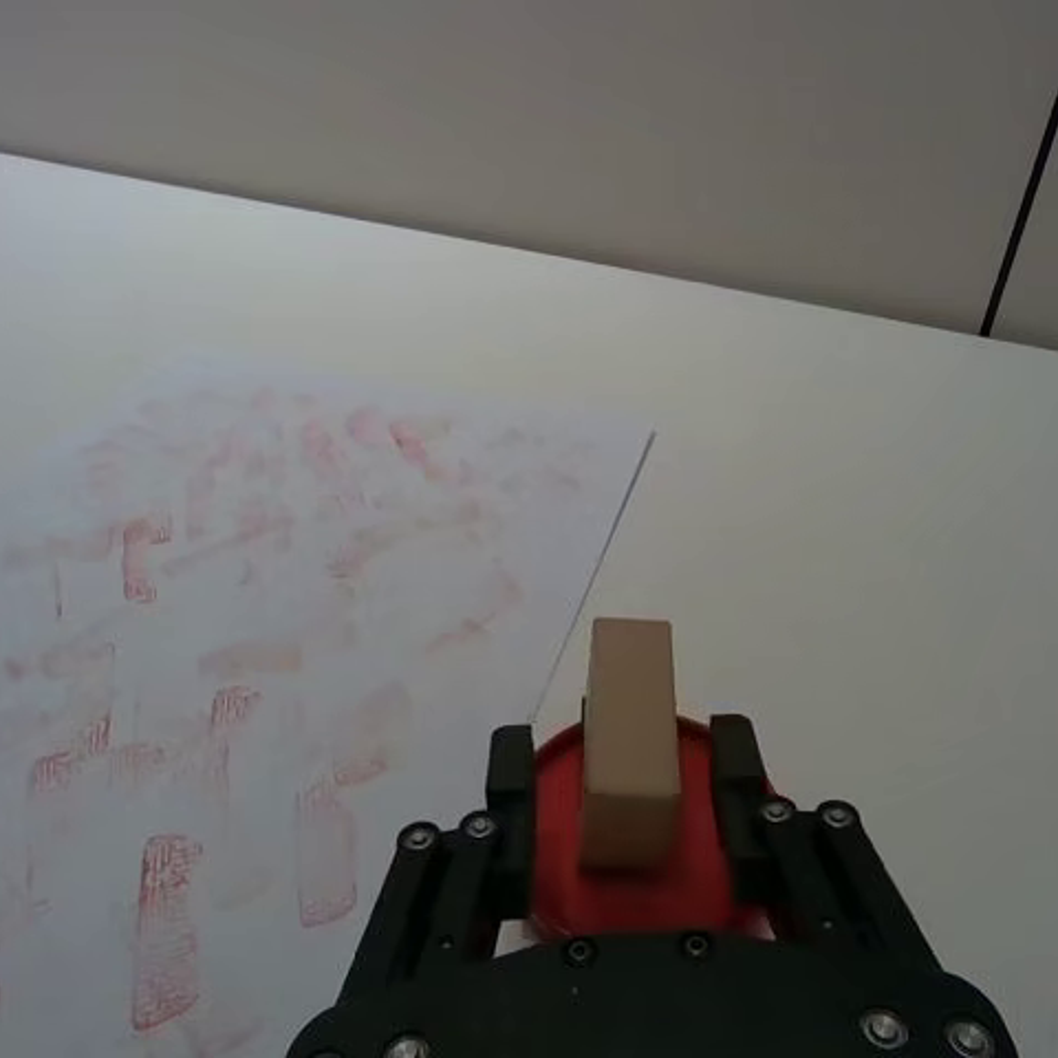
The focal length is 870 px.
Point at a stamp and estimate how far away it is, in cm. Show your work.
Location: (627, 737)
Endpoints: (629, 869), (633, 620)
Apparent size = sqrt((633 - 629)**2 + (869 - 620)**2) = 249 px
True size ~ 4.8 cm
Distance from the camera = focal length * true size / apparent size = 870 * 4.8 / 249 = 16.8 cm
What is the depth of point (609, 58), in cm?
42.9
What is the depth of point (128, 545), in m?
0.275
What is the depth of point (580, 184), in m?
0.469
